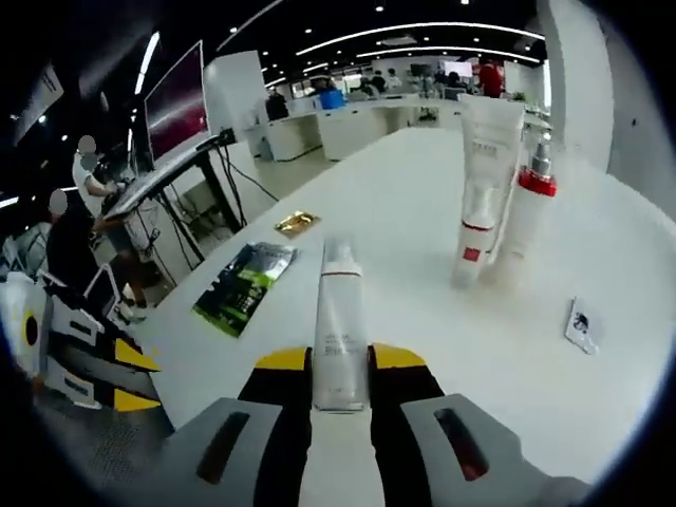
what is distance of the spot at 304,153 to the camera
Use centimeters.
360.6cm, roughly.
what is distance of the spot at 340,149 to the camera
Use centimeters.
275.1cm, roughly.
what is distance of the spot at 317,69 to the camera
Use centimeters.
439.4cm, roughly.
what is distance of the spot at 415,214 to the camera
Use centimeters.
33.2cm, roughly.
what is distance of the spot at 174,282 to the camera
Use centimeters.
142.0cm, roughly.
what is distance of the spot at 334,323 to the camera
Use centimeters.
11.2cm, roughly.
